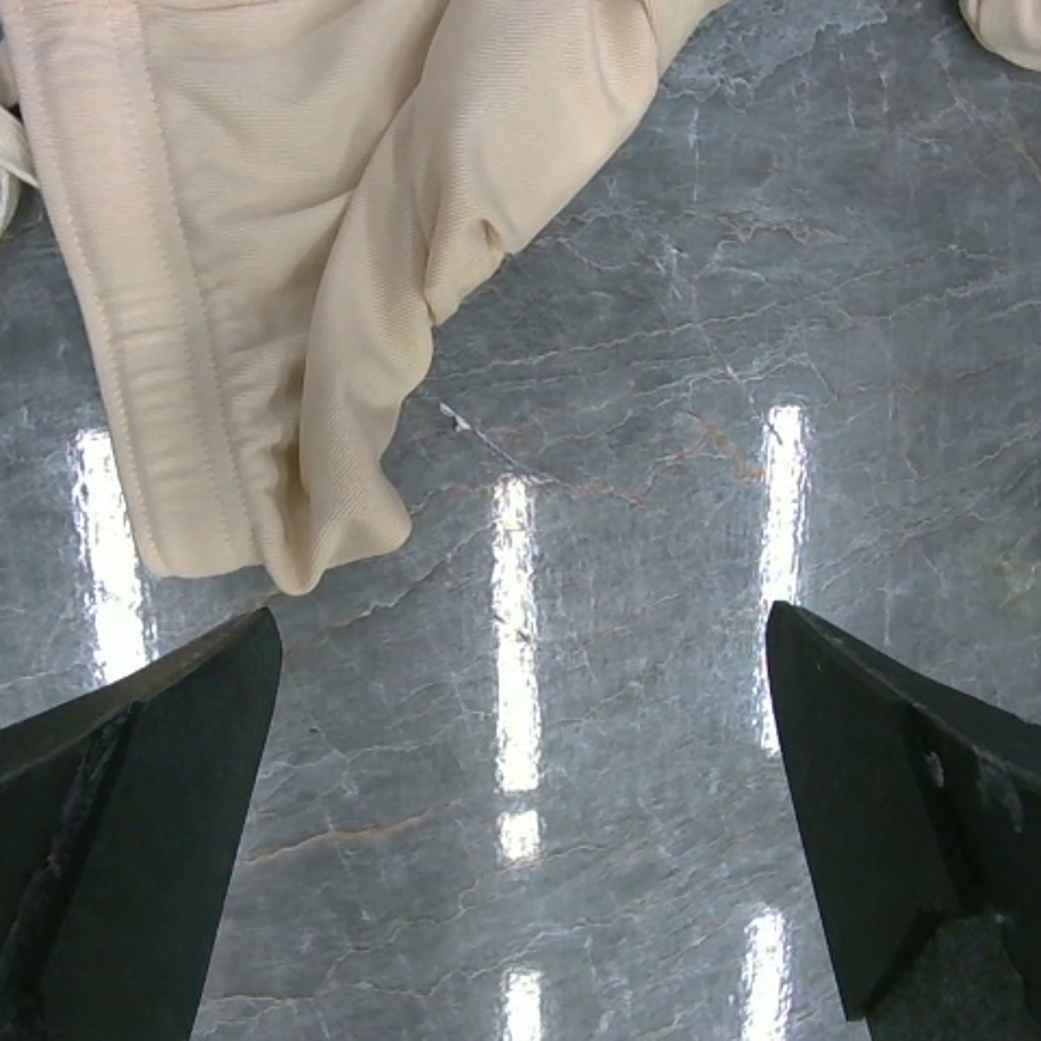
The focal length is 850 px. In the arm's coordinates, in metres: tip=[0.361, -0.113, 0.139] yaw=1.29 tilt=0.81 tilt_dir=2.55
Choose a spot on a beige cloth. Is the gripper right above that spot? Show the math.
Beige cloth: at (1035, 33)
Spot straight below the gripper: (404, 537)
Error right in the image ~ 0.210 m
Error up in the image ~ 0.166 m
Image right, in the arm's axes = (cos(yaw), sin(yaw)) = (cos(1.29), sin(1.29)) = (0.277, 0.961)
Image up, in the arm's axes = (-sin(yaw), cos(yaw)) = (-0.961, 0.277)
Move = error right * image right + error up * image up = 0.210 * (0.277, 0.961) + 0.166 * (-0.961, 0.277) = (-0.101, 0.248) m
New position = tip + move = (0.361, -0.113) + (-0.101, 0.248) = (0.260, 0.135) m
Length of the move = sqrt((-0.101)**2 + 0.248**2) = 0.268 m
Lined up (within 0.02 m)? 0.268 >= 0.02, so no
